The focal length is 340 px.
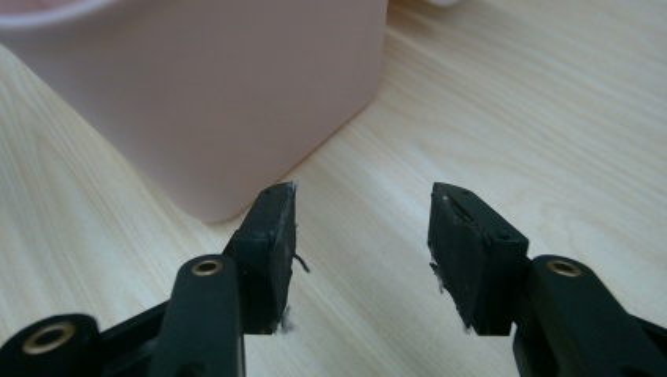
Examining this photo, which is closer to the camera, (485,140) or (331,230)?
(331,230)

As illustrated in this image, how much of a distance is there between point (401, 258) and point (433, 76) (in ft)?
0.438

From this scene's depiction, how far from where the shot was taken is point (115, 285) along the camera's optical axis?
175mm

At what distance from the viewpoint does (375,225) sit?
18.3 centimetres

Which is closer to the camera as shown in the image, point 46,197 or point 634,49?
point 46,197

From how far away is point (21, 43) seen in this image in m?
0.081

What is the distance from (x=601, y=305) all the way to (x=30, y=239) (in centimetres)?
25.3

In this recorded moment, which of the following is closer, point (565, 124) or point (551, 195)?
point (551, 195)

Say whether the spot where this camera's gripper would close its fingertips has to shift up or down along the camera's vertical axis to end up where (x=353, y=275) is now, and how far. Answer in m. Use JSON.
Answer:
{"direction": "down", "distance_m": 0.037}

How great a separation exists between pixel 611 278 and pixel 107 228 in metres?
0.263

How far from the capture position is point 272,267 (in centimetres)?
7.4

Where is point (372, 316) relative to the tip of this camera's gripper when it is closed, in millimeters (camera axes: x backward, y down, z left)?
(-48, 54, -10)

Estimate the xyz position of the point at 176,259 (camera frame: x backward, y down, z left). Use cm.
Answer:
(-18.0, 3.8, 8.2)

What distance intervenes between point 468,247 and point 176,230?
16.1 cm

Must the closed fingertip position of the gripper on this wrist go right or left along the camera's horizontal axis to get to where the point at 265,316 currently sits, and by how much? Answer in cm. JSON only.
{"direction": "left", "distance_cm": 2.4}

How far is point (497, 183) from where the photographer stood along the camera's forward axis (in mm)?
192

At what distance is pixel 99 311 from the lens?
0.168m

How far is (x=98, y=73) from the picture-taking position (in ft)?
0.306

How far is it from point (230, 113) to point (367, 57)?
8.4cm

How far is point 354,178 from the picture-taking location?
0.199 meters

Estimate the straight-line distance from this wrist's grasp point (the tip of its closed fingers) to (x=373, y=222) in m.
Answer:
0.074

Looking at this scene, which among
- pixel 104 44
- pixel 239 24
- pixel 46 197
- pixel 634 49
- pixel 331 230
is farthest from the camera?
pixel 634 49

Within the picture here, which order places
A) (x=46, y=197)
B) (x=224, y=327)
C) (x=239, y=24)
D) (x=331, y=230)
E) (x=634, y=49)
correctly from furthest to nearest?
1. (x=634, y=49)
2. (x=46, y=197)
3. (x=331, y=230)
4. (x=239, y=24)
5. (x=224, y=327)

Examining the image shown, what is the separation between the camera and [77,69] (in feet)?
0.297

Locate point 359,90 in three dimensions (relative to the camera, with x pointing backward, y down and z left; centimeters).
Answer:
(-20.0, -5.7, -1.5)

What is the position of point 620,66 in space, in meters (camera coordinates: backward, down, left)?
(-0.231, -0.083, -0.196)

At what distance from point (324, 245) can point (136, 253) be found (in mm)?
102
